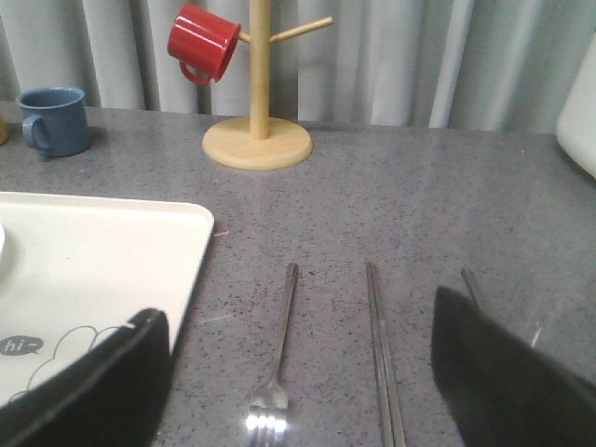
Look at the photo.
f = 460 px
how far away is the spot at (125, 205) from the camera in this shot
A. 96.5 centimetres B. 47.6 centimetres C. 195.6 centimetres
B
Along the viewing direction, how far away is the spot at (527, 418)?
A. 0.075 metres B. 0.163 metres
A
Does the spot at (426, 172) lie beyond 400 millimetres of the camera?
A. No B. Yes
B
